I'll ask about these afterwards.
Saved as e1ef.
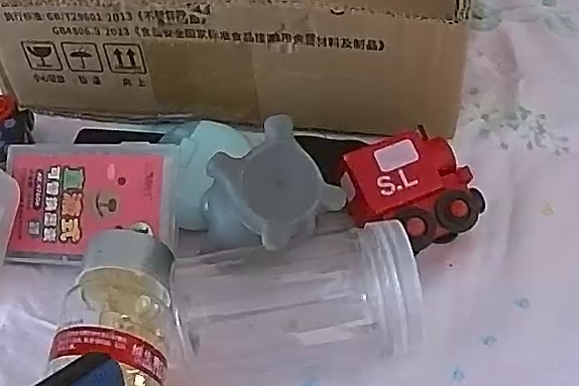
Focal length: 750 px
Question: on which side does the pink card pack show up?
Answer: left

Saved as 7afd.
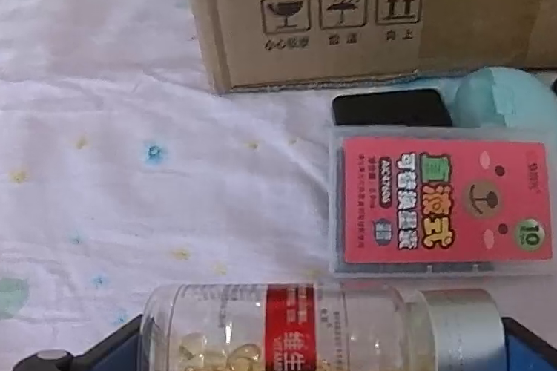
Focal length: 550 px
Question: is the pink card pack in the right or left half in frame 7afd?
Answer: right

